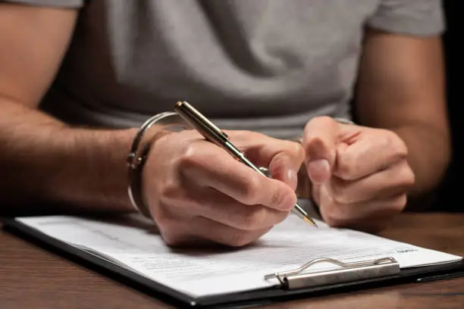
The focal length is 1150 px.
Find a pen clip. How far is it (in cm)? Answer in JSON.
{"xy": [200, 123], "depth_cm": 77.8}
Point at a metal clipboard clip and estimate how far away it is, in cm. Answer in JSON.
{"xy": [336, 274], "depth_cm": 69.0}
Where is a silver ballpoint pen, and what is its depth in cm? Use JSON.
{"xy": [224, 143], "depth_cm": 77.5}
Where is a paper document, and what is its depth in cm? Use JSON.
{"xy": [227, 260], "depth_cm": 74.6}
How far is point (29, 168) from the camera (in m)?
0.935
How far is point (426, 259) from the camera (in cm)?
74.2
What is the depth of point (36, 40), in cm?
99.1
